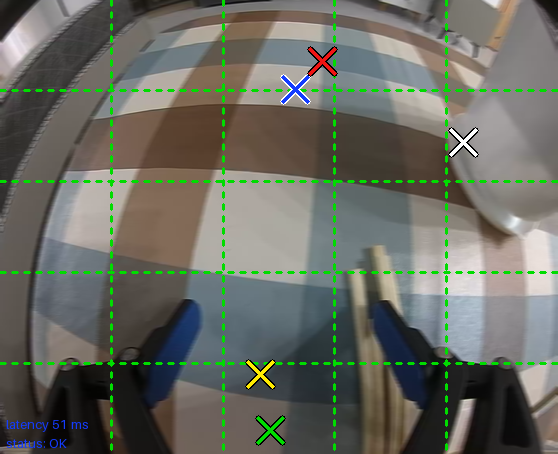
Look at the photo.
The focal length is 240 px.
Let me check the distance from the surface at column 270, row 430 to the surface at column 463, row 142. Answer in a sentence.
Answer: My estimate is 212mm.
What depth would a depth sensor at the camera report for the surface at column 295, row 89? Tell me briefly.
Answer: Estimated at 172mm.
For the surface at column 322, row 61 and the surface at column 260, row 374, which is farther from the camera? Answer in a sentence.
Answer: I'd go with the surface at column 322, row 61.
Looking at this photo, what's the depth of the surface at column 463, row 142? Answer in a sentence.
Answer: The depth is 122mm.
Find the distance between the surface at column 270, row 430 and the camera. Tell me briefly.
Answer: About 93mm from the camera.
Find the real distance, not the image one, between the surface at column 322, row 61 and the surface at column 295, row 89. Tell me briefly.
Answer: Estimated: 58mm.
